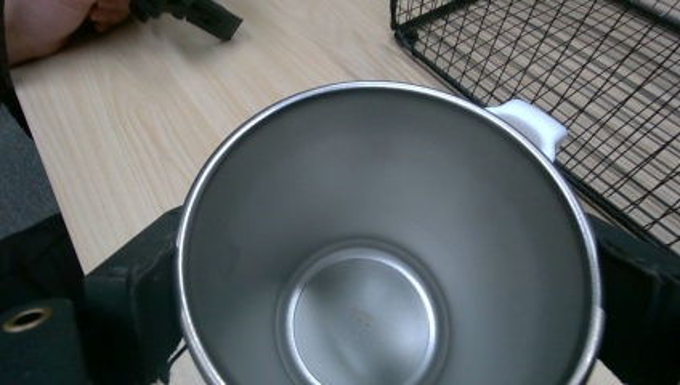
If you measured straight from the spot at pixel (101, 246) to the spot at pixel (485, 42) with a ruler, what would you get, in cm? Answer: approx. 32.2 cm
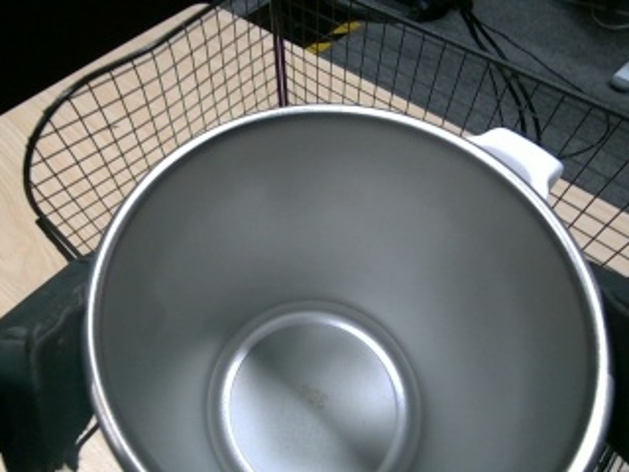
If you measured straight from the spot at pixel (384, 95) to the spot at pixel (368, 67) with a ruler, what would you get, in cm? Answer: approx. 89.0 cm
